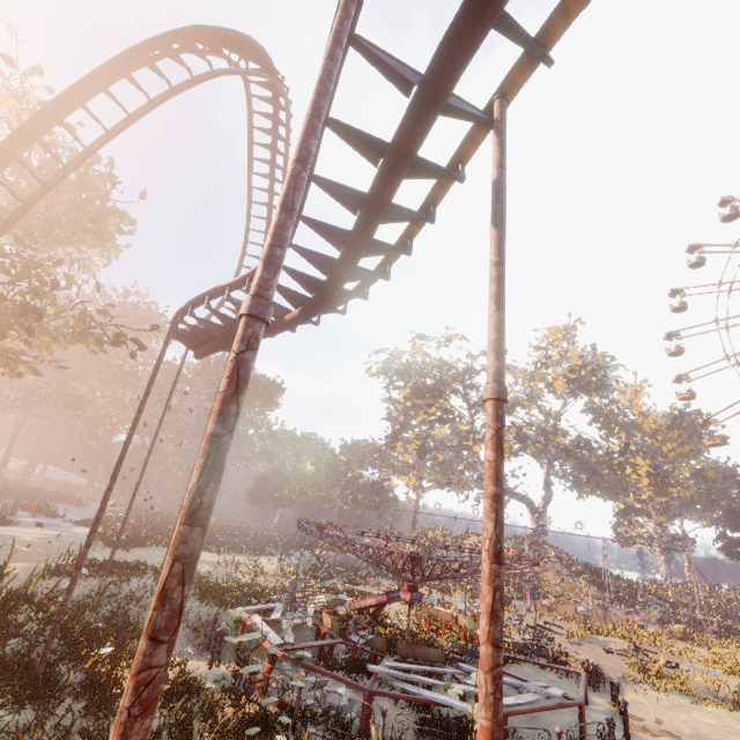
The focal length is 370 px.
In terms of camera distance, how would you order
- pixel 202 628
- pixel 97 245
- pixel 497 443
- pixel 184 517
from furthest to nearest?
pixel 97 245, pixel 202 628, pixel 497 443, pixel 184 517

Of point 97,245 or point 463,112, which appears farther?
point 97,245

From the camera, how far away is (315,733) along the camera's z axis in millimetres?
8070

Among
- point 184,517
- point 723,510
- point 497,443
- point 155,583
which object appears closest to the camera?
point 184,517

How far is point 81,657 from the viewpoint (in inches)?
392

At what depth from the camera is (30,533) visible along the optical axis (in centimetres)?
2244

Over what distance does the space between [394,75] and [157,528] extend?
40117mm

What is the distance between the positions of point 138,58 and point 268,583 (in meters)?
24.2

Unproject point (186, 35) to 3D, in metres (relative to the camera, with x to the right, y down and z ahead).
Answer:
(-6.44, -11.75, 12.99)

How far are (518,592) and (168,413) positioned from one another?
2747 inches

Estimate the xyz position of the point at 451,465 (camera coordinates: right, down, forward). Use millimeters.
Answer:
(14169, 16581, 64312)

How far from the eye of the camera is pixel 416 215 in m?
5.96

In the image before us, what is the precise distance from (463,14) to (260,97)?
1980 cm

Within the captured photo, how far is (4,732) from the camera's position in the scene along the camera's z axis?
22.7ft

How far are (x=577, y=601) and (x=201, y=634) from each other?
30.9 m

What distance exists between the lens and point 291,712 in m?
8.78

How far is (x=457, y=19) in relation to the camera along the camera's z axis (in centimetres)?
342

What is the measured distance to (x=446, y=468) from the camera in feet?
204

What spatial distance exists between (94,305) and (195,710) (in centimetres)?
6600

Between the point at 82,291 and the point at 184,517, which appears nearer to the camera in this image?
the point at 184,517

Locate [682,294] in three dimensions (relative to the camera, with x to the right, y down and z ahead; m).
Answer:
(37.67, -9.12, 44.56)

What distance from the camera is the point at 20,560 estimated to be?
1620 cm

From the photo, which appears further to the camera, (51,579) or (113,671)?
(51,579)
